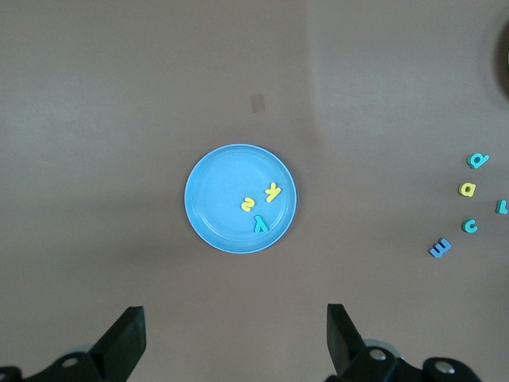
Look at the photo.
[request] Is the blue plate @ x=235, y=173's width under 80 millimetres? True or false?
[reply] false
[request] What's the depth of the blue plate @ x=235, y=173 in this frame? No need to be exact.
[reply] 0.56 metres
